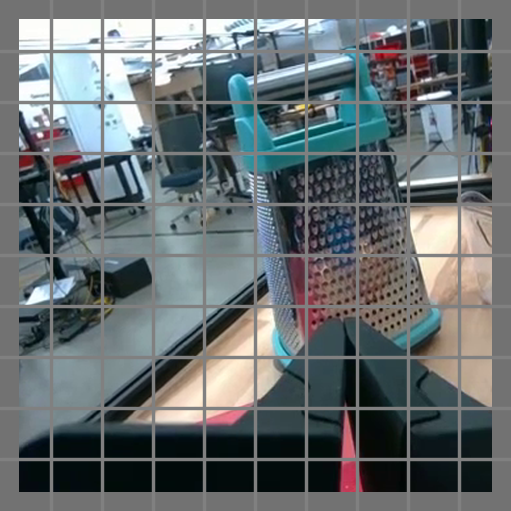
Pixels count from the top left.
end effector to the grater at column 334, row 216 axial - 22.0 cm.
